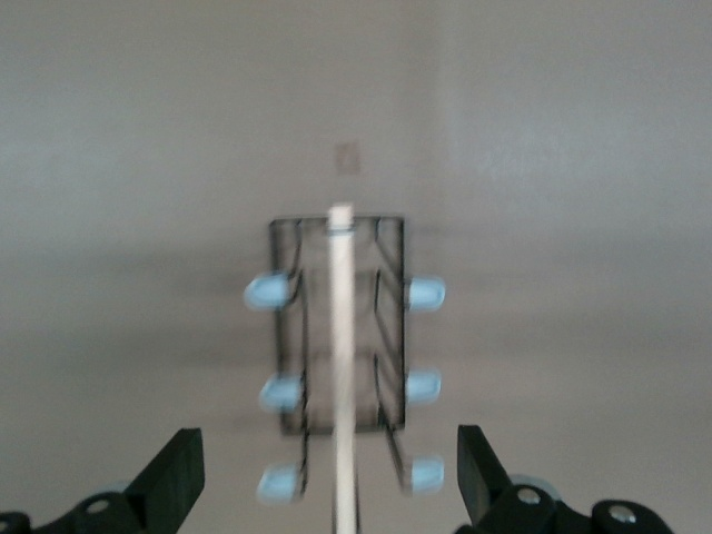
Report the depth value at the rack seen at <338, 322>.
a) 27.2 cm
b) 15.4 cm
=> a
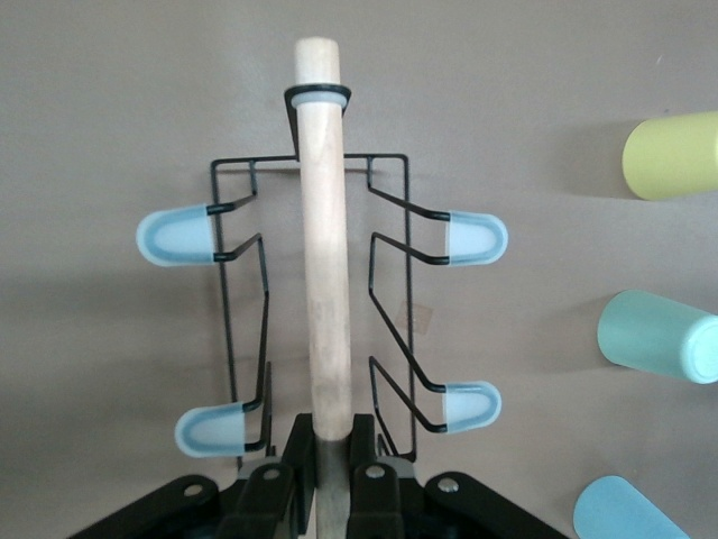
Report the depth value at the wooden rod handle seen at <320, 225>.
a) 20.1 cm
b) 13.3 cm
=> b
